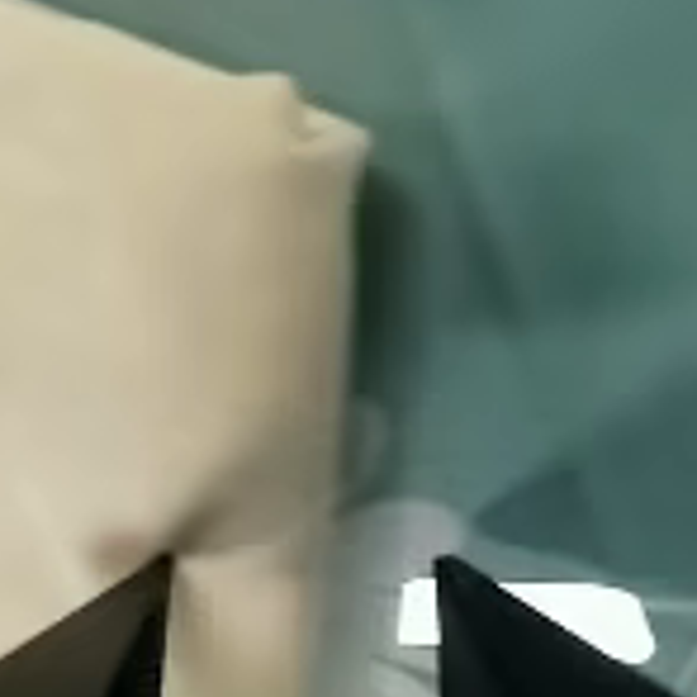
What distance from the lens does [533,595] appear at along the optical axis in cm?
17.1

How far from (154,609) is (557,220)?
0.282 feet

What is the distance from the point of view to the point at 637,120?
0.425 ft

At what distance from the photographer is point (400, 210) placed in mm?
155

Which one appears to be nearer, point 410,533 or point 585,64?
point 585,64

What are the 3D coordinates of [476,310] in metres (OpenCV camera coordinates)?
(0.018, -0.005, 0.155)

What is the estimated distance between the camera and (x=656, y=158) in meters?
0.130

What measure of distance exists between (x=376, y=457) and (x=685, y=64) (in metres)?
0.080

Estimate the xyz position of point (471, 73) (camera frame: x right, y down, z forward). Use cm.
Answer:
(1.6, -3.5, 14.0)

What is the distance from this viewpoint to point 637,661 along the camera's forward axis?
0.164 m

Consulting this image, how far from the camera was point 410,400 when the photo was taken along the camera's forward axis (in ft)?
0.555

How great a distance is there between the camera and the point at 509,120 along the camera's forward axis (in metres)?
0.139

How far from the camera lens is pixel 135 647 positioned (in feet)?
0.513

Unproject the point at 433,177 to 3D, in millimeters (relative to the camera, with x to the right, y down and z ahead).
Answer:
(12, -23, 149)

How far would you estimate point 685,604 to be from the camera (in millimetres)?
155

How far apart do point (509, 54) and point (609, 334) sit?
38 millimetres

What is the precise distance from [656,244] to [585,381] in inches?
0.91

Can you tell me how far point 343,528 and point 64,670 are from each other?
62 mm
